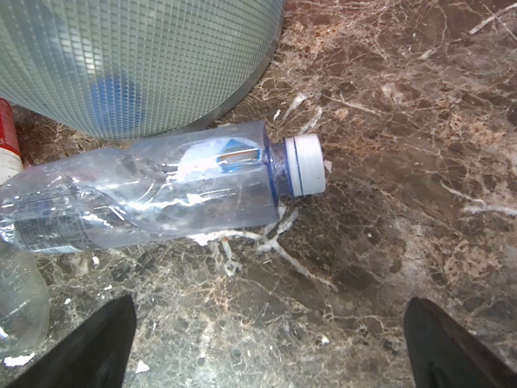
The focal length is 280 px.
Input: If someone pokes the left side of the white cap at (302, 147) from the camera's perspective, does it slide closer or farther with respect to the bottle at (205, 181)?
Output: farther
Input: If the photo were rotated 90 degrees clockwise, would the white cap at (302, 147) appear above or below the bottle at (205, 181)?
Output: below
